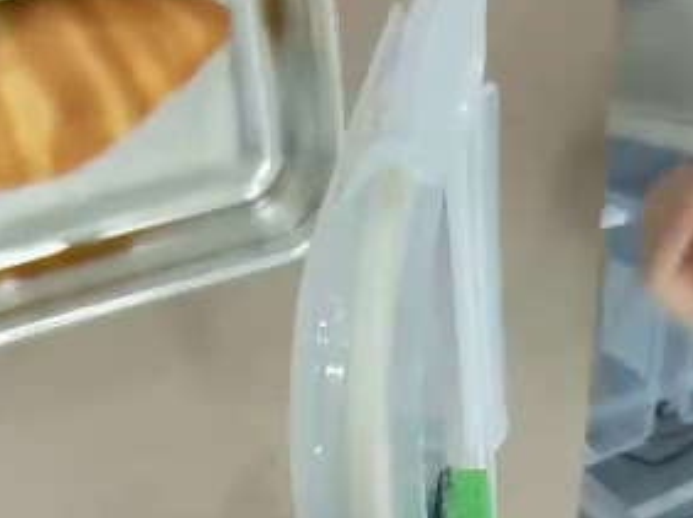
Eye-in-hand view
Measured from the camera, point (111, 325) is 40.1 cm away.
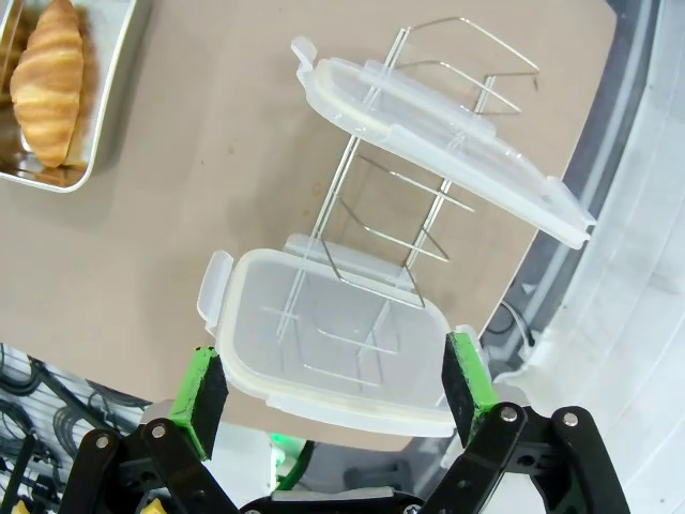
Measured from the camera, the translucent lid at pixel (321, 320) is 28.1 cm away.
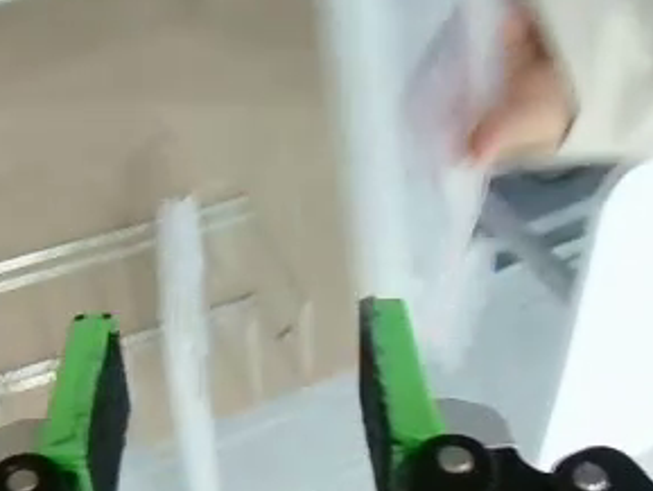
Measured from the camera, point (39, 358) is 52.8 cm away.
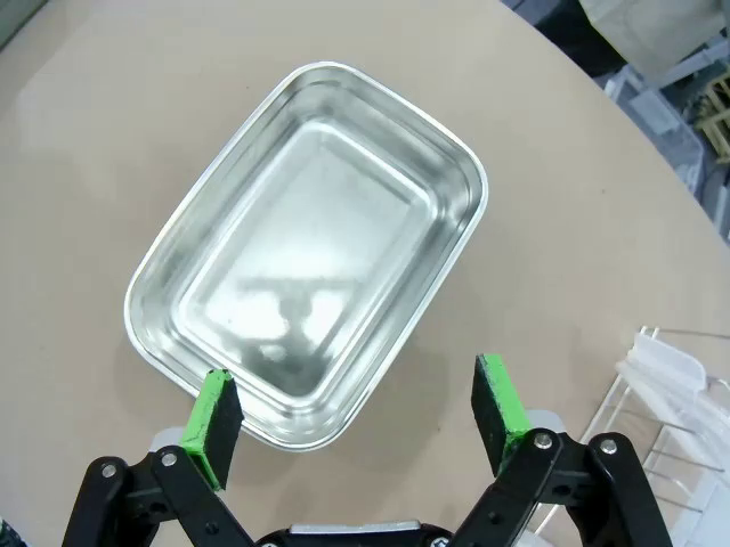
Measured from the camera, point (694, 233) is 31.7 cm away.
